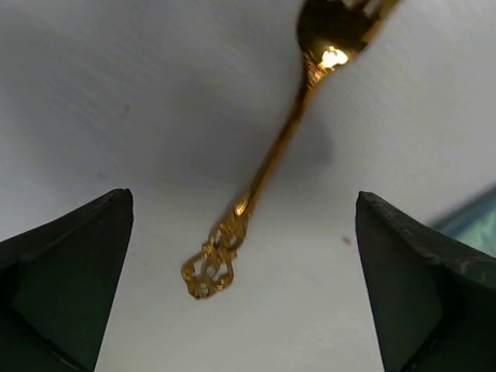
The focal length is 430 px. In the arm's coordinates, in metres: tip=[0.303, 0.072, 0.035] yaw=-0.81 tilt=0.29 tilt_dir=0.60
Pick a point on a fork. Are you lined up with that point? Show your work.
Fork: pixel (287, 122)
Spot straight below the gripper: (241, 164)
Error right in the picture: about 0.017 m
Error up in the picture: about 0.020 m
Picture right, in the arm's axes = (cos(yaw), sin(yaw)) = (cos(-0.81), sin(-0.81)) = (0.689, -0.724)
Picture up, in the arm's axes = (-sin(yaw), cos(yaw)) = (0.724, 0.689)
Move = error right * picture right + error up * picture up = 0.017 * (0.689, -0.724) + 0.020 * (0.724, 0.689) = (0.026, 0.001) m
New position = tip + move = (0.303, 0.072) + (0.026, 0.001) = (0.329, 0.073) m
Distance to move = sqrt(0.026^2 + 0.001^2) = 0.026 m
Lined up (within 0.02 m)? 0.026 >= 0.02, so no
